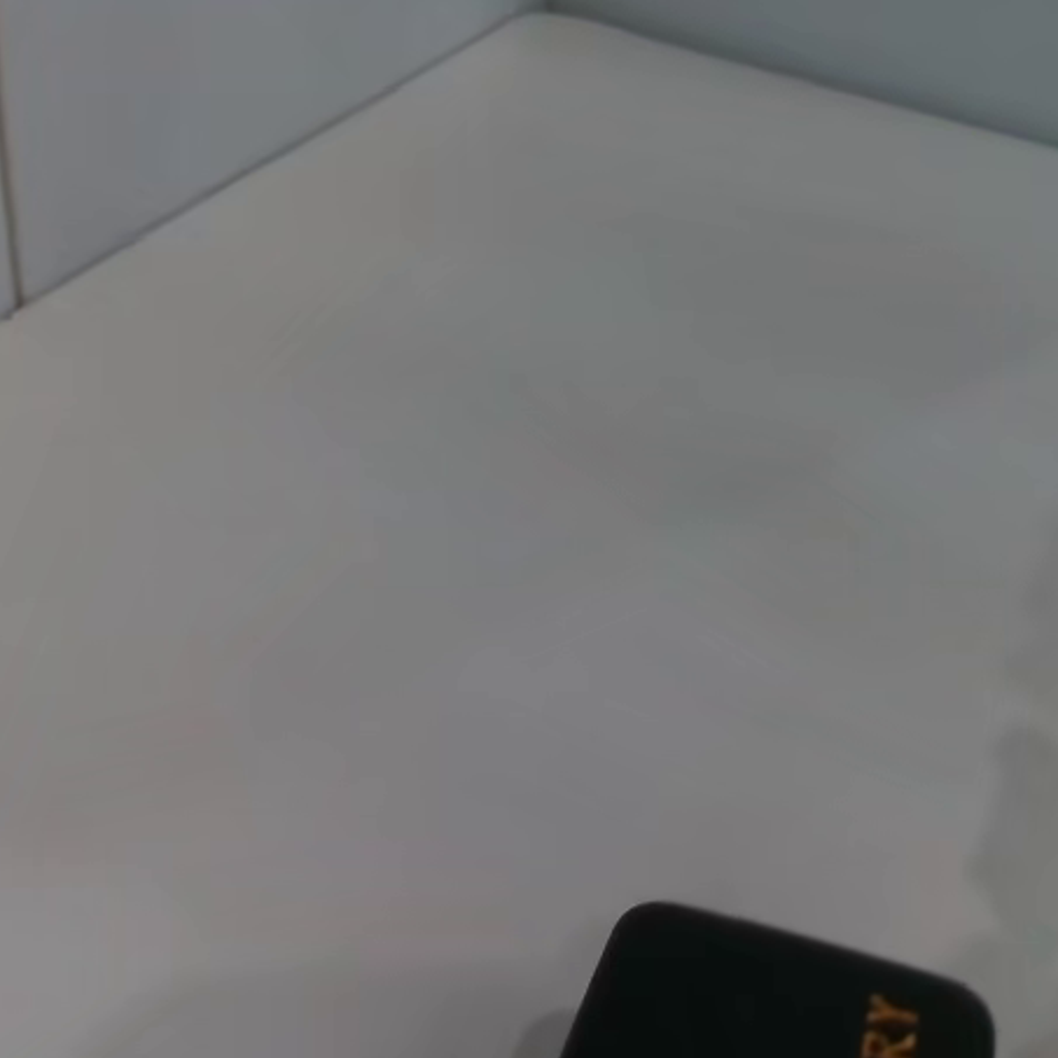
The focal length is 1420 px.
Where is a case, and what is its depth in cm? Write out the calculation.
Position in the image: (769, 998)
Opposite edges: (589, 980), (956, 980)
Apparent size = 956 - 589 = 367 px
Physical size ~ 7.0 cm
Depth = focal length * physical size / apparent size = 1420 * 7.0 / 367 = 27.1 cm
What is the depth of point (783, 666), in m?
0.367
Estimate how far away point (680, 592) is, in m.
0.384
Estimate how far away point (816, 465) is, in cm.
44.1
